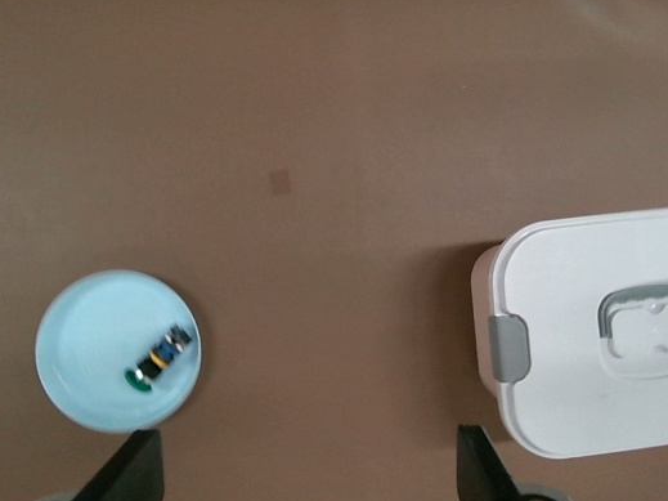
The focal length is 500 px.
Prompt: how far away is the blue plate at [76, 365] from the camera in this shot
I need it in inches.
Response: 23.3 in

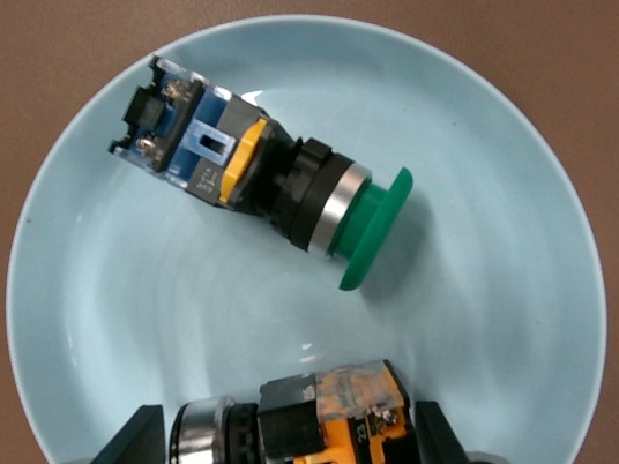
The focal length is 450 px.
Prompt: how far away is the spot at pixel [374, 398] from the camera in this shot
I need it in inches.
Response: 4.7 in

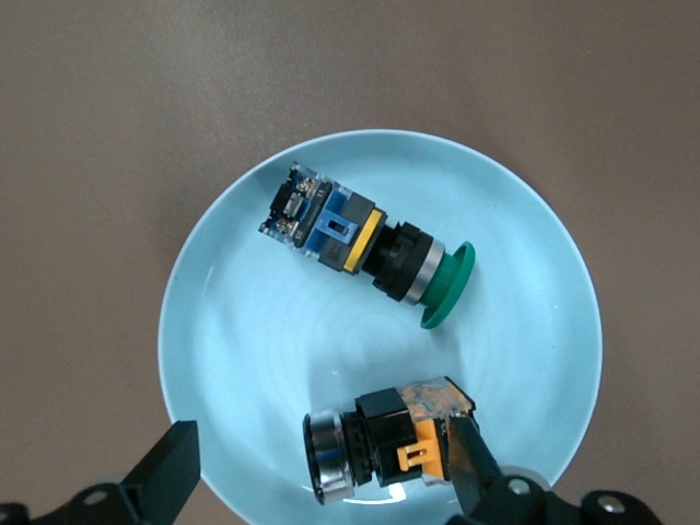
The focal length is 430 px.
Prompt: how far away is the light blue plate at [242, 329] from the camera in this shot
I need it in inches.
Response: 7.6 in

